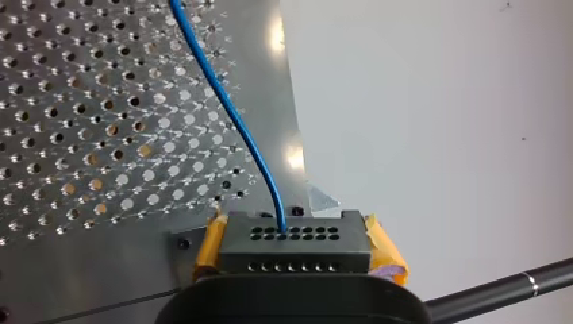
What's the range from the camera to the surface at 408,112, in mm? From the viewpoint of this photo, the surface at 408,112 is 999 mm away.
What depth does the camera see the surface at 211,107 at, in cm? Measured from the camera, the surface at 211,107 is 34.2 cm away.
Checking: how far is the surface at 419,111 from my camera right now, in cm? Along the camera's viewing axis, the surface at 419,111 is 100.6 cm out.
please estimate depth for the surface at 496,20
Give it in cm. The surface at 496,20 sits 105.4 cm from the camera.
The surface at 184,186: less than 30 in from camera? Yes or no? yes
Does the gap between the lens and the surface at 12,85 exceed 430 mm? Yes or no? no
